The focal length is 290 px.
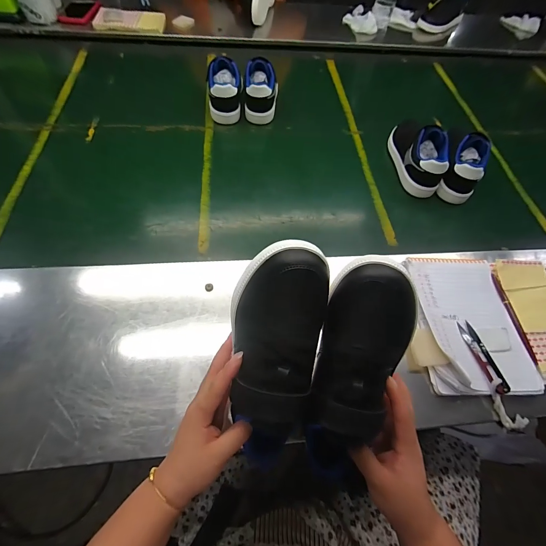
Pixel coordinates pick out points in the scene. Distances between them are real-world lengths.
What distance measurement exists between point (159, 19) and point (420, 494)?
47.06 inches

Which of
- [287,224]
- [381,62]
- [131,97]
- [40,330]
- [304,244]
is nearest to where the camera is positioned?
[304,244]

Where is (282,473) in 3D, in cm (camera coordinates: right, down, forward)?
(1.6, 33.7, 49.2)

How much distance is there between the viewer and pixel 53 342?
393 millimetres

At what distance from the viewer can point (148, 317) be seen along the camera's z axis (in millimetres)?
418

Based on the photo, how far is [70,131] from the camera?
625 millimetres

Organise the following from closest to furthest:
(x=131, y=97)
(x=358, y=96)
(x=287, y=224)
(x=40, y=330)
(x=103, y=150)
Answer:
(x=40, y=330) → (x=287, y=224) → (x=103, y=150) → (x=131, y=97) → (x=358, y=96)

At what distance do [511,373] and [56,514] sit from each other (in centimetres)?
119.3

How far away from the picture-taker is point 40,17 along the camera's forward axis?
775 millimetres

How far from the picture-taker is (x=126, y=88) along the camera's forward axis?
0.849m

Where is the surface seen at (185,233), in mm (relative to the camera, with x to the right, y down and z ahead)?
(-159, -73, 533)

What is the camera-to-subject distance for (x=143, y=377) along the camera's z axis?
14.93 inches

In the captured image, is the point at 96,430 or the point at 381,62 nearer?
the point at 96,430

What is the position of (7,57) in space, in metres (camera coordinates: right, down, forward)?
(-0.764, -0.621, 0.841)

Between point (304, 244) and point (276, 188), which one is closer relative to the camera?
point (304, 244)

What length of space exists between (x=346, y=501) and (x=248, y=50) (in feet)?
3.704

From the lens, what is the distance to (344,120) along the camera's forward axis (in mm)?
729

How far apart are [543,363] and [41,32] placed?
1352 mm

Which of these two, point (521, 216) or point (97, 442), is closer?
point (97, 442)

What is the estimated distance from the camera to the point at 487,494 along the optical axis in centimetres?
97.4

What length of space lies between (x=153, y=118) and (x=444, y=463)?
1.156 m

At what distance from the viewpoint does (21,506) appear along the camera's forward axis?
82.1 cm

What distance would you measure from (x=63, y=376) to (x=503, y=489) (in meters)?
1.323
